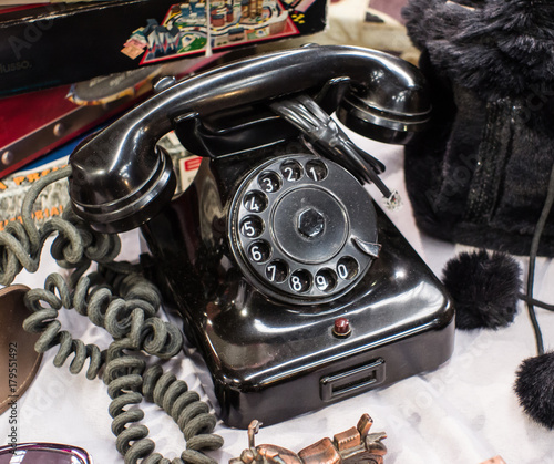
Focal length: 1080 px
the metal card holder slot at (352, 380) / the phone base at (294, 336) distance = 5 cm
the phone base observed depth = 63 cm
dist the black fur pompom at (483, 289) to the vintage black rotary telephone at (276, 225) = 15 cm
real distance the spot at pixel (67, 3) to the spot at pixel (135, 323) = 22 cm
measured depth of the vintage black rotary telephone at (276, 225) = 64 cm
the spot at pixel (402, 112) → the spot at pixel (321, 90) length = 5 cm
